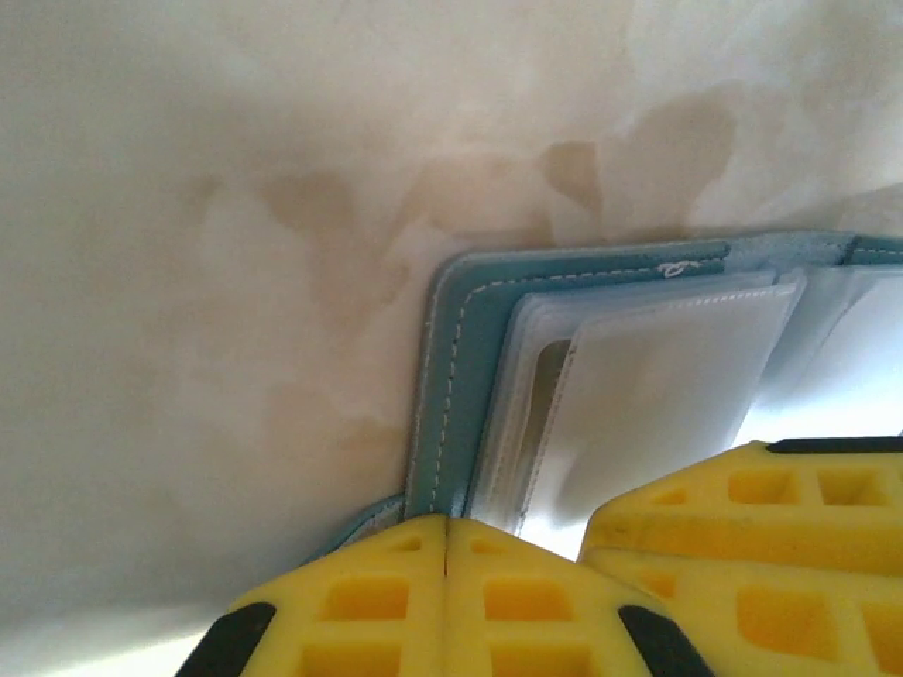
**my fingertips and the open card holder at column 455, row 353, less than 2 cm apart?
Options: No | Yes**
No

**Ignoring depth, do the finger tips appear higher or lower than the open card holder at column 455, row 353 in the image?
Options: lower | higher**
lower

